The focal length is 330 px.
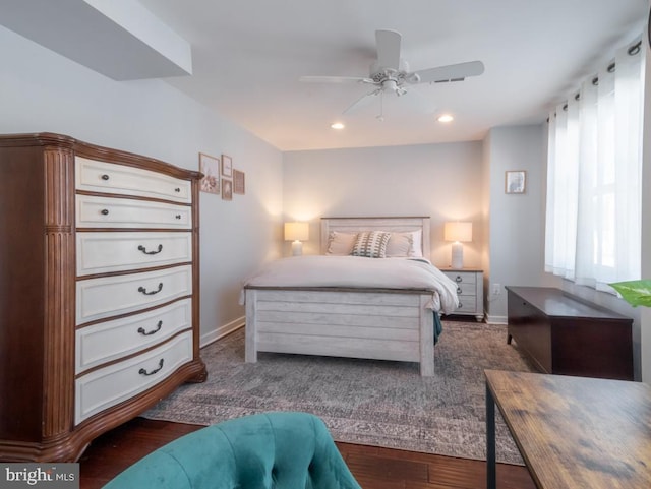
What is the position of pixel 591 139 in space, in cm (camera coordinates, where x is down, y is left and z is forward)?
(-81, -205, 254)

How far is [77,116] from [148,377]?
1.64 meters

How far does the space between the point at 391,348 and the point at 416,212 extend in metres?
2.56

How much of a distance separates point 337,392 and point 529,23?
2.58 metres

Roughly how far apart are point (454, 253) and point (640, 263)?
7.61ft

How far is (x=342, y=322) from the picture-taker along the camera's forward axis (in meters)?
2.65

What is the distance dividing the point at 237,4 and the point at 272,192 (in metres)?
3.06

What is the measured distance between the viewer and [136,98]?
8.08 ft

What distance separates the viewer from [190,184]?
7.37 ft

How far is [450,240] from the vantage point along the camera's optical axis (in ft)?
14.1

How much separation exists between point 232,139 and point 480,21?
2.65 m

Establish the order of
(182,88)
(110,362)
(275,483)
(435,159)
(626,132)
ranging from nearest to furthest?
(275,483), (110,362), (626,132), (182,88), (435,159)

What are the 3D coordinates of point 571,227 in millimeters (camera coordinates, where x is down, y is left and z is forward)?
(-152, -2155, 2896)

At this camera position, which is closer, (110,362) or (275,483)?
(275,483)

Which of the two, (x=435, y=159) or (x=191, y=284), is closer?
(x=191, y=284)

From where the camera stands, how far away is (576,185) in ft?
9.23

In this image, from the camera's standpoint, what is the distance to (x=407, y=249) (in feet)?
13.5

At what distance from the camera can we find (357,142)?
4.59m

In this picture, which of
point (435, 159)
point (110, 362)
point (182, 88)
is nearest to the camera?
point (110, 362)

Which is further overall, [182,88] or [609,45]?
[182,88]

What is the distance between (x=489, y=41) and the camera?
2119mm

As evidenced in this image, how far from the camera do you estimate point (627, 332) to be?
2051 mm

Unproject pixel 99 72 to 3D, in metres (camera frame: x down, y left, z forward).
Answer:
(-1.12, 1.47, 2.15)
